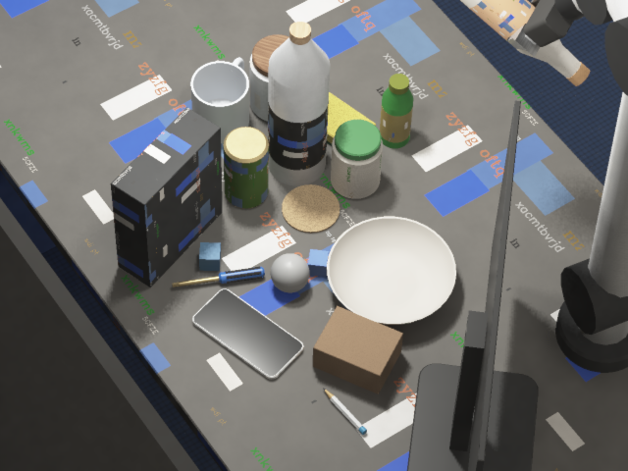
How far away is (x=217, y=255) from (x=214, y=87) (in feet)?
1.016

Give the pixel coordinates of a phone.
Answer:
[247,334]

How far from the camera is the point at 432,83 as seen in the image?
11.132 feet

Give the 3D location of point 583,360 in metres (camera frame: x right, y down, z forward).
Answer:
(0.381, 0.177, 3.083)

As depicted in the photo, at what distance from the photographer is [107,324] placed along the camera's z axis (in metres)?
4.130

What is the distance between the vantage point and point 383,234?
3.203 m

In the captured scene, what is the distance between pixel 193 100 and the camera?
3269 millimetres

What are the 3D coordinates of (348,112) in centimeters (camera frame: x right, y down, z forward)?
(5.3, -18.8, 332.2)

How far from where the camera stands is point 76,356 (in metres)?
2.596

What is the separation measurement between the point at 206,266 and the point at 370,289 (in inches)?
9.50

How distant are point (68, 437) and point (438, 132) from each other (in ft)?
2.701

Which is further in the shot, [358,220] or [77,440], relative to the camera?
[358,220]

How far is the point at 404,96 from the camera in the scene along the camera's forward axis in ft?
10.604

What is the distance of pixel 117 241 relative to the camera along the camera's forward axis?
3127mm

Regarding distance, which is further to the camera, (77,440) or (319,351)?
(319,351)

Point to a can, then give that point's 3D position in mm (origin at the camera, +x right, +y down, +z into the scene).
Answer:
(245, 167), at (-99, -99, 3159)

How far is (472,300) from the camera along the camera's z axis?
3164 mm

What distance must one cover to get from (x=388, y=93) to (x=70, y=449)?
2.458 feet
